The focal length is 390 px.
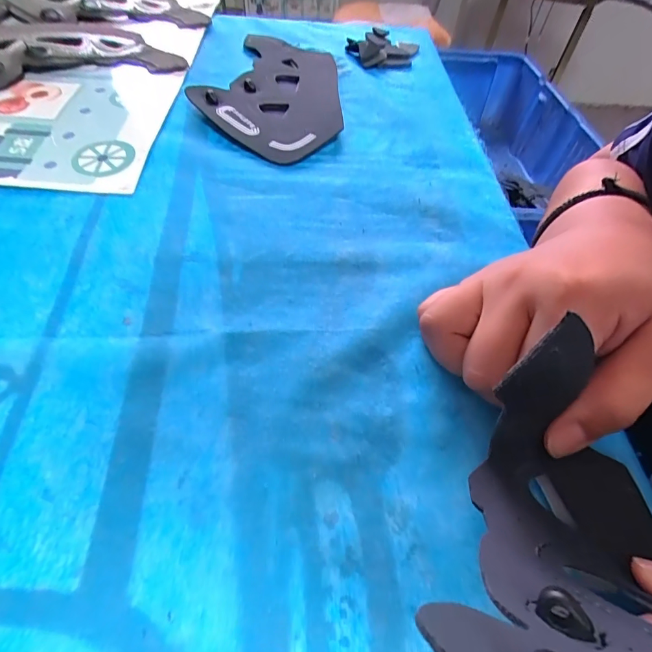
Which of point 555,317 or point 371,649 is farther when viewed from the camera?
point 555,317

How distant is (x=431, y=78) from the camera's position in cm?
38.6

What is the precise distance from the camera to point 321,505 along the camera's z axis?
0.146m

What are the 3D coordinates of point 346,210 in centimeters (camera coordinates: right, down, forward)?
(1.3, -7.3, 24.8)

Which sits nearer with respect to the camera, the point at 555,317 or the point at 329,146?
the point at 555,317

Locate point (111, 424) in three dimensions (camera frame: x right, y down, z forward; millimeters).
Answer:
(-88, 40, 161)

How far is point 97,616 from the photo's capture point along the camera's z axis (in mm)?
123

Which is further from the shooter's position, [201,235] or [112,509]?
[201,235]

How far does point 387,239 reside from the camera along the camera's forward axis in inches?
9.23

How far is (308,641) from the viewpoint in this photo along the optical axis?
123 mm

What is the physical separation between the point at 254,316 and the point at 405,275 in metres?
0.085

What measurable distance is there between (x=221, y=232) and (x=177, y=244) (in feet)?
0.084

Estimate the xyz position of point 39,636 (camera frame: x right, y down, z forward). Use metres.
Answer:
(-0.088, 0.095, 0.120)

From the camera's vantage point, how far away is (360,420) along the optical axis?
0.539 feet

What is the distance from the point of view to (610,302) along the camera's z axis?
0.138 meters

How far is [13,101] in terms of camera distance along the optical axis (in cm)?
29.8

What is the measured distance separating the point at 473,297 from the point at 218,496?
0.424ft

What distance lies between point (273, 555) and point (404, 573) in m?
0.046

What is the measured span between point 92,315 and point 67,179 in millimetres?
116

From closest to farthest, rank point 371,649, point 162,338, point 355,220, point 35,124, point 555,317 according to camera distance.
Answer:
1. point 371,649
2. point 555,317
3. point 162,338
4. point 355,220
5. point 35,124

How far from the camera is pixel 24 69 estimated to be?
0.319m

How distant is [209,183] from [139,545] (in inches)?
8.26

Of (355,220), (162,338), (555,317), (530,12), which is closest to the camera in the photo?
(555,317)
